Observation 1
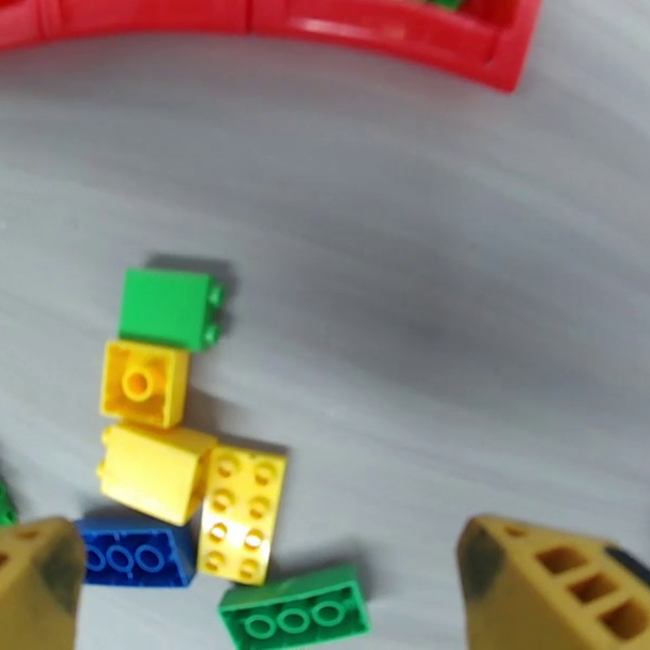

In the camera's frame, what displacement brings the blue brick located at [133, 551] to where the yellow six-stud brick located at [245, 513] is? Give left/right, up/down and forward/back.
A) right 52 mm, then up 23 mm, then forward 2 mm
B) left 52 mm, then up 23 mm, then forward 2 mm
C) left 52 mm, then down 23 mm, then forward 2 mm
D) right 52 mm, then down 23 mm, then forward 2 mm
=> A)
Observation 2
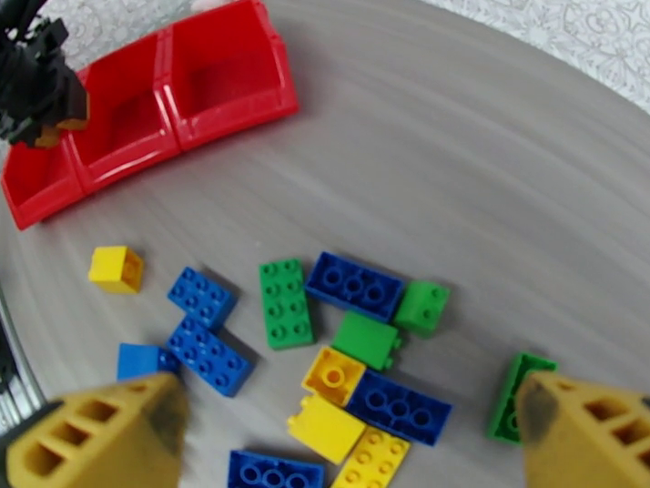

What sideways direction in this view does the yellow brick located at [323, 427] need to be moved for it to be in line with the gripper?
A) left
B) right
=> B)
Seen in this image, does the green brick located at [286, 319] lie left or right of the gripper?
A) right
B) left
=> B)
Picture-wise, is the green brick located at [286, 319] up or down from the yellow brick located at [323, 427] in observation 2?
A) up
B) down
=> A)
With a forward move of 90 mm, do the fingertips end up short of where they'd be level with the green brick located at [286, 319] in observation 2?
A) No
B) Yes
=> B)
